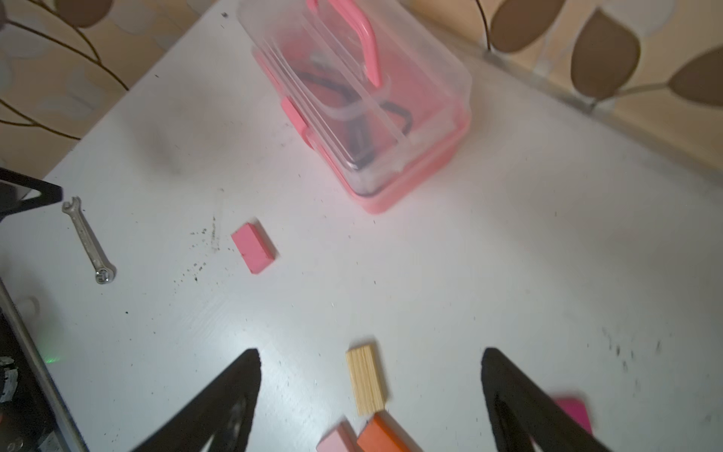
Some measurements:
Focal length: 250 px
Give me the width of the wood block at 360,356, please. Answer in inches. 1.2in.
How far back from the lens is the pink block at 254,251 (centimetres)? 33.4cm.
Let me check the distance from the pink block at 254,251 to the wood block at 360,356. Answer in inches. 7.2in.
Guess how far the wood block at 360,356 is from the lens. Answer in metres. 0.291m.
